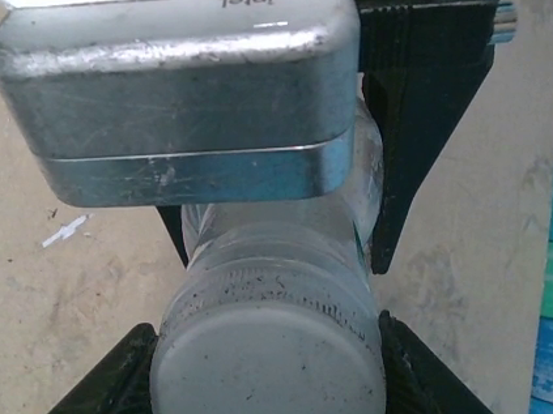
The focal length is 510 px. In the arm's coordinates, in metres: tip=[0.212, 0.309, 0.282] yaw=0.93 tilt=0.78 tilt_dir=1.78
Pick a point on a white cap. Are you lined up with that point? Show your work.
White cap: at (269, 392)
Spot straight below the gripper: (269, 347)
Offset right in the picture ≈ -0.009 m
Offset up in the picture ≈ -0.003 m
Picture right, in the arm's axes = (cos(yaw), sin(yaw)) = (cos(0.93), sin(0.93)) = (0.598, 0.802)
Picture up, in the arm's axes = (-sin(yaw), cos(yaw)) = (-0.802, 0.598)
Move = offset right · picture right + offset up · picture up = -0.009 · (0.598, 0.802) + (-0.003) · (-0.802, 0.598) = (-0.003, -0.009) m
Target = tip + move = (0.212, 0.309) + (-0.003, -0.009) = (0.209, 0.300) m
Length of the move = √((-0.003)² + (-0.009)²) = 0.009 m
Lined up (within 0.02 m)? 0.009 < 0.02, so yes
